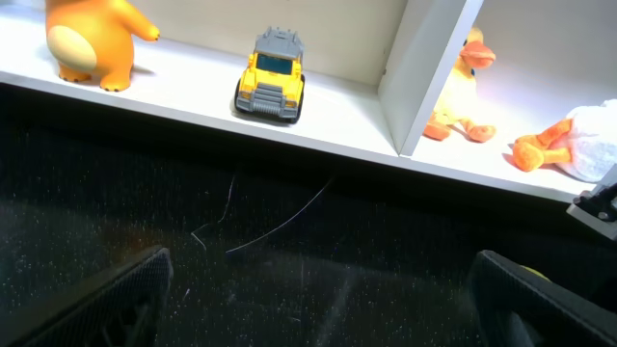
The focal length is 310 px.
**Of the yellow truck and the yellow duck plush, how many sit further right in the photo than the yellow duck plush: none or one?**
none

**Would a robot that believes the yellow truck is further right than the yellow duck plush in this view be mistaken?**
yes

